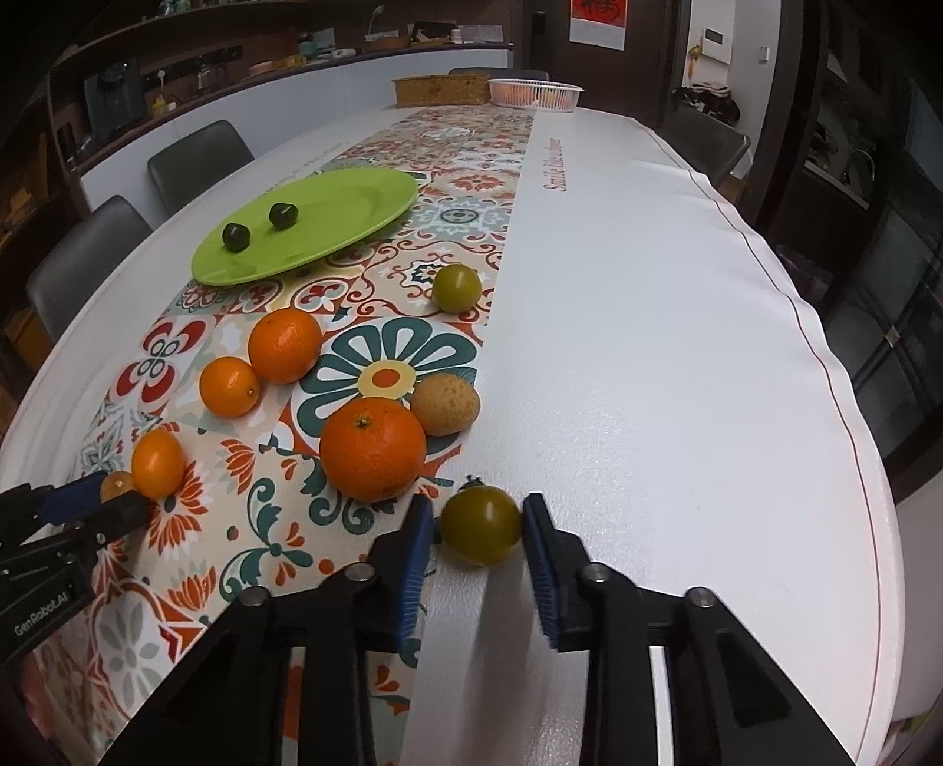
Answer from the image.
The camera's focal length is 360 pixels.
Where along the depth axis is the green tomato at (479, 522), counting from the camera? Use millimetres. 110 millimetres
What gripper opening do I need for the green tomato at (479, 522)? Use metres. 0.026 metres
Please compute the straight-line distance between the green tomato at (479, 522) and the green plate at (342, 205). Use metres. 0.318 metres
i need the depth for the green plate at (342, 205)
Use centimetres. 29.1 centimetres
